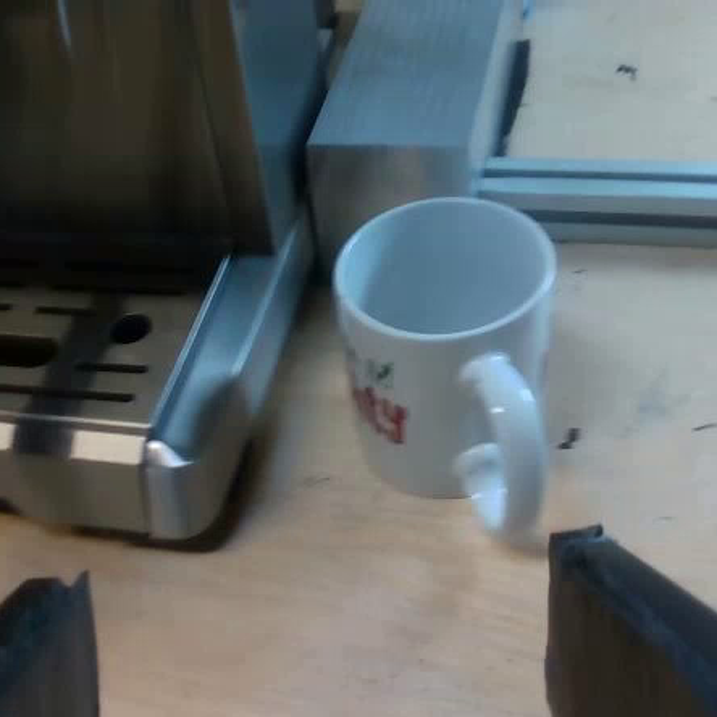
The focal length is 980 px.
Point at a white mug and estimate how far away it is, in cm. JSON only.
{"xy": [440, 348], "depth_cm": 34.6}
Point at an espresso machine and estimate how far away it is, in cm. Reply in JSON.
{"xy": [4, 372], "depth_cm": 41.9}
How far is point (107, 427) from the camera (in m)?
0.39
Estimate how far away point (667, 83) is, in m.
0.59
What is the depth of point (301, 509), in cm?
41.9
